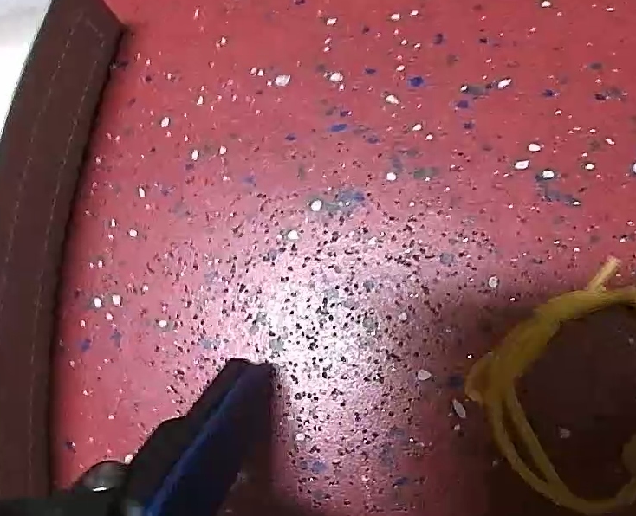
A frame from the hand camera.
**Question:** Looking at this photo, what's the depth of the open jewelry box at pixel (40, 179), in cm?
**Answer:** The open jewelry box at pixel (40, 179) sits about 13.0 centimeters away.

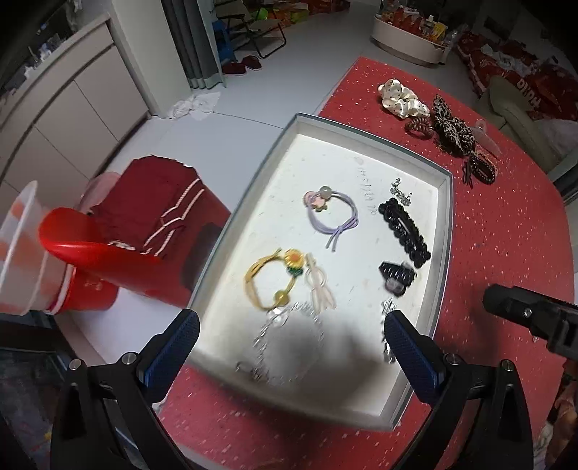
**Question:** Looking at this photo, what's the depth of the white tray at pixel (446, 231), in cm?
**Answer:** The white tray at pixel (446, 231) sits about 19.6 centimeters away.

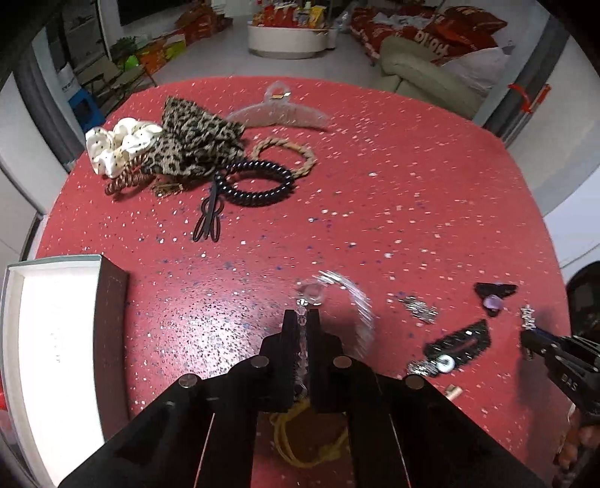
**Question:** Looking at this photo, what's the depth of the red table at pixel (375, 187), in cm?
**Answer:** The red table at pixel (375, 187) sits about 20.1 centimeters away.

